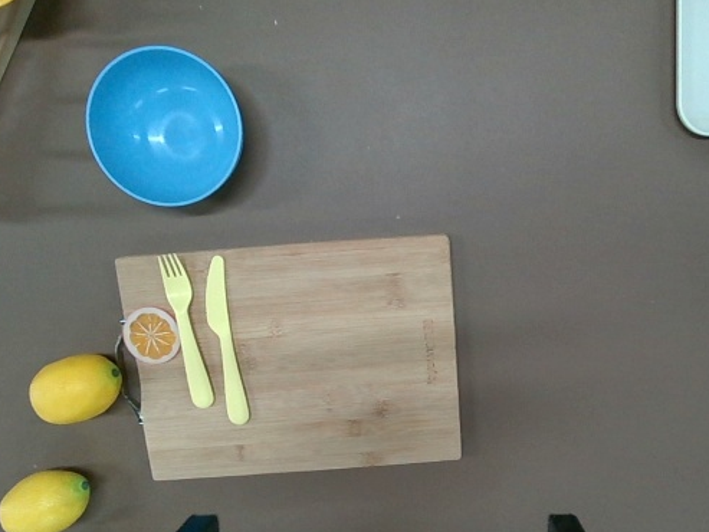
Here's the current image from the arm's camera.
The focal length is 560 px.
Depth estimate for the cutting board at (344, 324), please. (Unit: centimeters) Close to 56.1 centimeters.
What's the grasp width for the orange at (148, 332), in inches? Just about 2.2 inches.
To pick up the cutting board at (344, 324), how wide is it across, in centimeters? Around 32.3 centimeters across.
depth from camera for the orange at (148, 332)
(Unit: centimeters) 55.4 centimeters or so.
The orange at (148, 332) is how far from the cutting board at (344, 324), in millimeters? Around 195 millimeters, point to point.
